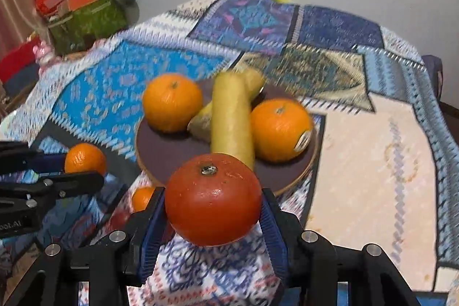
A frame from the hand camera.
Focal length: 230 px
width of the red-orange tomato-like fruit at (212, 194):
4.6 cm
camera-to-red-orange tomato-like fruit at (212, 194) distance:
9.5 cm
